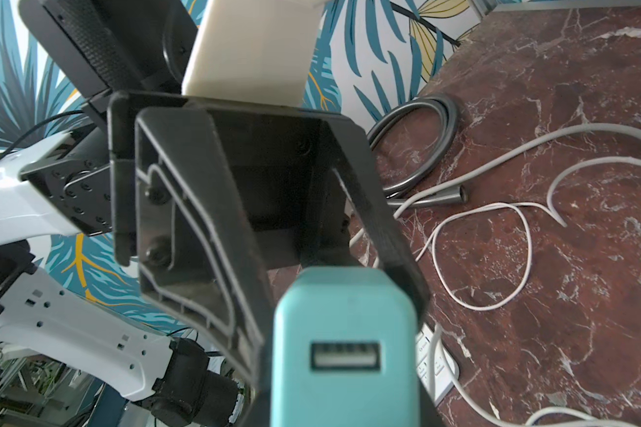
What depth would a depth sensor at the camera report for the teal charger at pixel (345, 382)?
~0.057 meters

